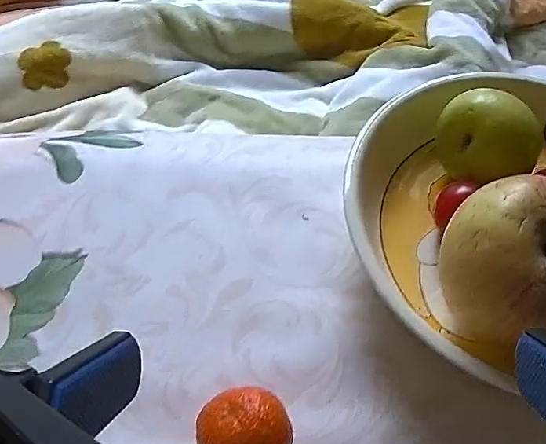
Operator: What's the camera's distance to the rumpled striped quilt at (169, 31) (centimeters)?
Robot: 65.7 centimeters.
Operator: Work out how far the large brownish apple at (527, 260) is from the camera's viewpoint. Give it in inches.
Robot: 7.5 inches.
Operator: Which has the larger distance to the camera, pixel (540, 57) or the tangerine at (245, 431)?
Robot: Pixel (540, 57).
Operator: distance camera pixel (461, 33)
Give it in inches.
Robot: 23.8 inches.
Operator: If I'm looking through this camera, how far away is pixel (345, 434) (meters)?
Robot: 0.220 meters.
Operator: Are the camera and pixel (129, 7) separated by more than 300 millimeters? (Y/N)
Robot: Y.
